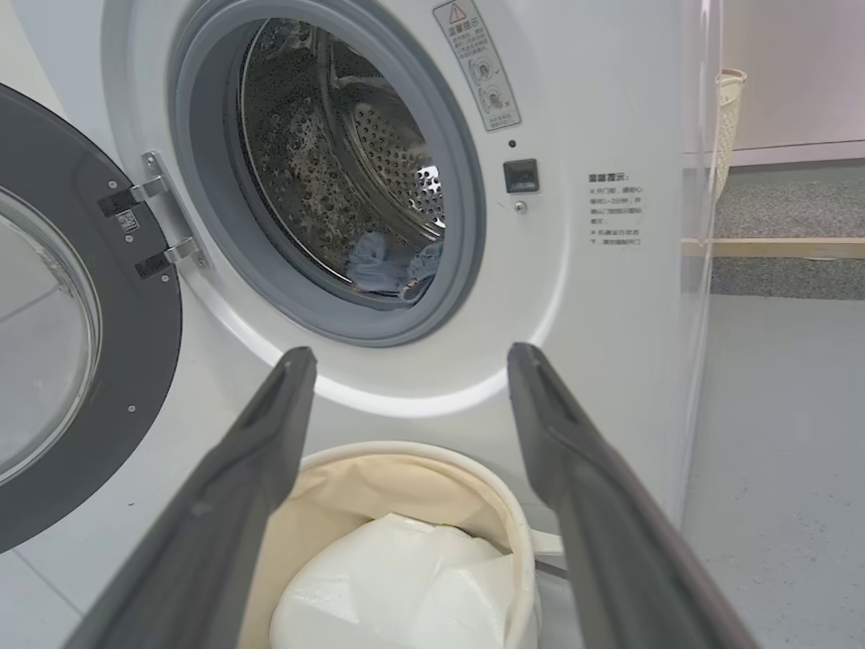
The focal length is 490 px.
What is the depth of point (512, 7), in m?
0.27
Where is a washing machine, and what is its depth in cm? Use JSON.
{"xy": [367, 166], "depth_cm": 71.0}
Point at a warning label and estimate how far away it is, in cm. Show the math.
Location: (459, 20)
Opposite edges: (451, 1), (507, 126)
Apparent size = √((507 - 451)² + (126 - 1)²) = 137 px
Actual size ≈ 8.4 cm
Distance = focal length × actual size / apparent size = 490 × 8.4 / 137 = 30.0 cm
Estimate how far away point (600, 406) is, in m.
0.38
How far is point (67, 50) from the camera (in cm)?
47.5
